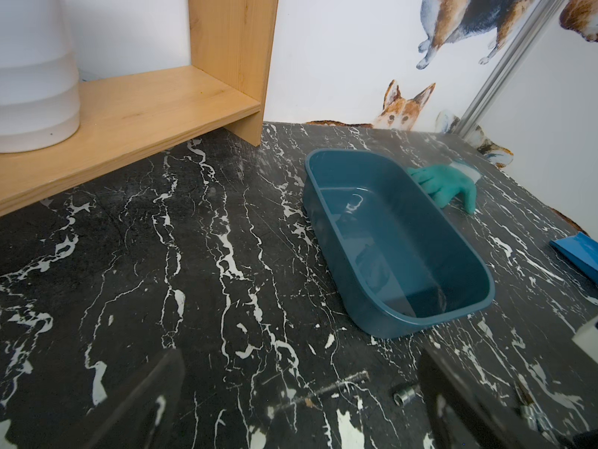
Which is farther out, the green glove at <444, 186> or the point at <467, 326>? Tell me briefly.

The green glove at <444, 186> is deeper.

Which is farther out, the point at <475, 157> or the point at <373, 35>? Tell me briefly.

The point at <475, 157> is deeper.

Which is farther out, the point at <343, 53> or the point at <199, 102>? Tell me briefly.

The point at <343, 53> is deeper.

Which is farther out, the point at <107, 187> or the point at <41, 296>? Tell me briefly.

The point at <107, 187> is deeper.

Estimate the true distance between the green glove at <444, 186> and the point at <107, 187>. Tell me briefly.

Around 53.3 centimetres, point to point.

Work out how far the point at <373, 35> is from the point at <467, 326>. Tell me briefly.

Around 50.9 centimetres, point to point.

